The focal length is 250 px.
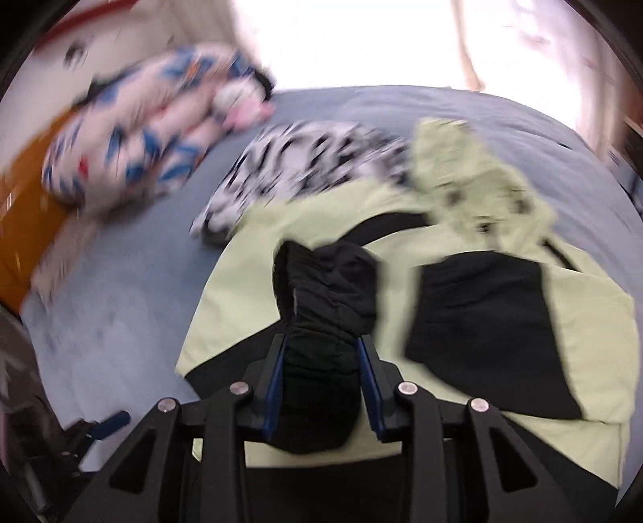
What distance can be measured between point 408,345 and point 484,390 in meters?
0.09

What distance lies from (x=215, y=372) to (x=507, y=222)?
1.398ft

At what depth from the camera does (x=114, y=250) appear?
469mm

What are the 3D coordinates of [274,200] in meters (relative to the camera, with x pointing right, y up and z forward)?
(-0.070, 0.115, 0.347)

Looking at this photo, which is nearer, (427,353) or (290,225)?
(427,353)

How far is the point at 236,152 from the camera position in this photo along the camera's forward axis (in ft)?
1.93

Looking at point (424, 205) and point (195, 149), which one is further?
point (195, 149)

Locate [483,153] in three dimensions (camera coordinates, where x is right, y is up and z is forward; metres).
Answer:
(0.280, 0.217, 0.321)

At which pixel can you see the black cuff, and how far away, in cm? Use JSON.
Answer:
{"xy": [325, 290], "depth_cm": 15.7}

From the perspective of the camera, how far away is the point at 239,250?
304 millimetres

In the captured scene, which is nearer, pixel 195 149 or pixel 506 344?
pixel 506 344

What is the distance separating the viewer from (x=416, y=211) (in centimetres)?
31.3

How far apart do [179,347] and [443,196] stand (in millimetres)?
423

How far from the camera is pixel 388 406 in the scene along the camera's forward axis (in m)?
0.07

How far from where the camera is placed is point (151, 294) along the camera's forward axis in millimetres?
342

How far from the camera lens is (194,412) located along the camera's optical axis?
2.54 inches

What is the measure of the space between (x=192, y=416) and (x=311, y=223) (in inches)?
10.06

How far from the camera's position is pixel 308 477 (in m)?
0.16
